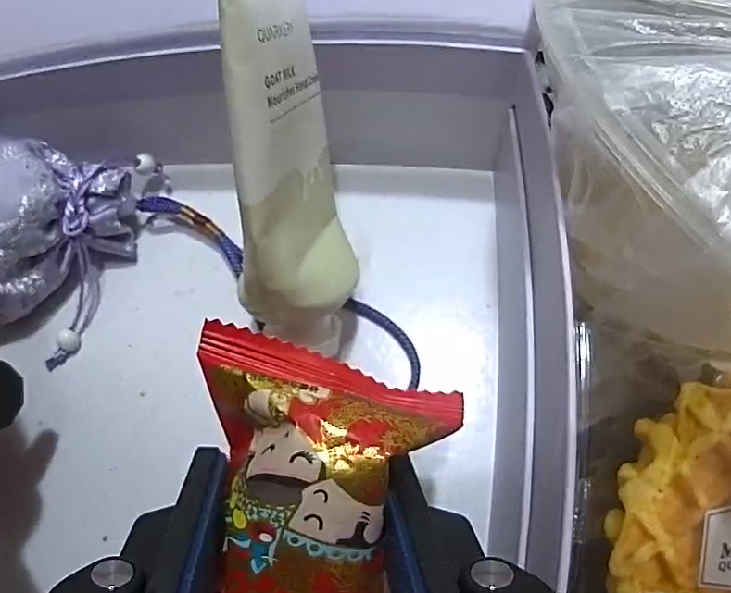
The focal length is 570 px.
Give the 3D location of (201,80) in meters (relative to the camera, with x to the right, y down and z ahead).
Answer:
(-0.047, -0.064, 0.153)

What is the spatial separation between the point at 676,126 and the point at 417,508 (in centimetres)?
8.1

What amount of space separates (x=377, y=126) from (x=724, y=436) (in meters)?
0.13

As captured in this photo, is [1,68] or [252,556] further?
[1,68]

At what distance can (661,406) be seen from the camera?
0.402 feet

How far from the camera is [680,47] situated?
9.0cm

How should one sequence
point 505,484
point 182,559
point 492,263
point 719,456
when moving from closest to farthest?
point 182,559 < point 719,456 < point 505,484 < point 492,263

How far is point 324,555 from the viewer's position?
0.305ft

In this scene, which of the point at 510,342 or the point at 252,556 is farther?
the point at 510,342

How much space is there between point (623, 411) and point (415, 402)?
5.7 centimetres

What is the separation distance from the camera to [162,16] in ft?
0.46

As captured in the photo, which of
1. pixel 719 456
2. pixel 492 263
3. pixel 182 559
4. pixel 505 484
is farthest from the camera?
pixel 492 263

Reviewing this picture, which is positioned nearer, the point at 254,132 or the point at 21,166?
the point at 254,132

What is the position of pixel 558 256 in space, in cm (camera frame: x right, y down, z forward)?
(4.1, -0.9, 11.6)

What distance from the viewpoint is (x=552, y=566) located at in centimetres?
9.6

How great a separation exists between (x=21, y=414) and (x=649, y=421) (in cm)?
18.4

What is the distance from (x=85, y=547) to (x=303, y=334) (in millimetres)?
93

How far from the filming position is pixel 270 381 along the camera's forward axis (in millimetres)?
101

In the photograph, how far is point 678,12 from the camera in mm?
93

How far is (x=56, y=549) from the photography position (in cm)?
14.2

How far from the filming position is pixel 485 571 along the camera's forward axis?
75 millimetres

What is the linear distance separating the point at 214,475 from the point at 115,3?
5.30 inches

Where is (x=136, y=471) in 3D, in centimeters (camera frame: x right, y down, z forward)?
(-6.6, 5.1, 15.2)
